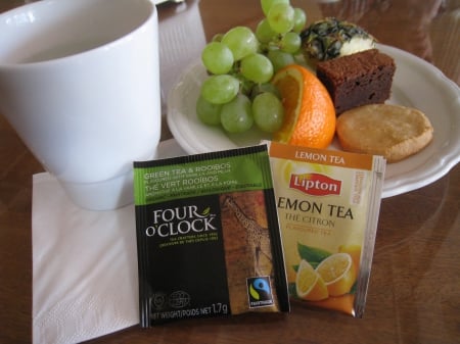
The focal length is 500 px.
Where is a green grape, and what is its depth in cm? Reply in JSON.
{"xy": [237, 114], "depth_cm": 31.2}
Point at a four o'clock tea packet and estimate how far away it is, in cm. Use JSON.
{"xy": [208, 236], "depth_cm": 24.4}
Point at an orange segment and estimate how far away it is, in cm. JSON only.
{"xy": [305, 108], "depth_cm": 30.1}
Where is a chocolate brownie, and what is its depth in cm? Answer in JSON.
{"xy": [358, 79], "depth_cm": 34.0}
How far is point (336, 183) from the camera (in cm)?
25.1
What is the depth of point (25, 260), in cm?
25.8
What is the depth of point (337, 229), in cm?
24.3
